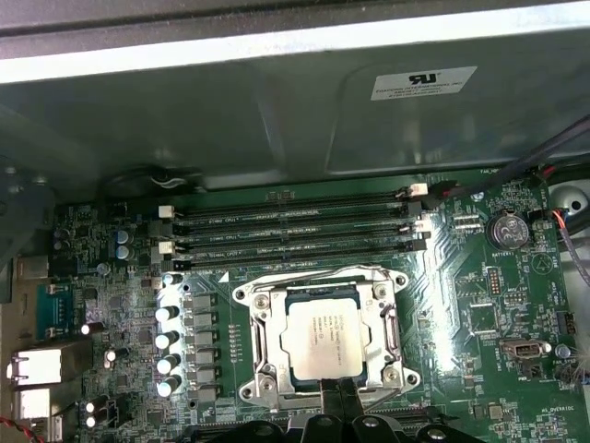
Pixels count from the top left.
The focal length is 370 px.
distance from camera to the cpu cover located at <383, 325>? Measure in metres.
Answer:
0.205 m
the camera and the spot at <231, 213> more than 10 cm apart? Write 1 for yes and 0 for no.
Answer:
1
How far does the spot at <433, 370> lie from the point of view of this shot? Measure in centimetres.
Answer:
20.7 cm
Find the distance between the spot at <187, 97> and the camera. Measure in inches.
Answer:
4.5 in
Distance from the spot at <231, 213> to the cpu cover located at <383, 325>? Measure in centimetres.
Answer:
10.9 cm
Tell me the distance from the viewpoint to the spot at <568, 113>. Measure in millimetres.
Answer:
151 mm
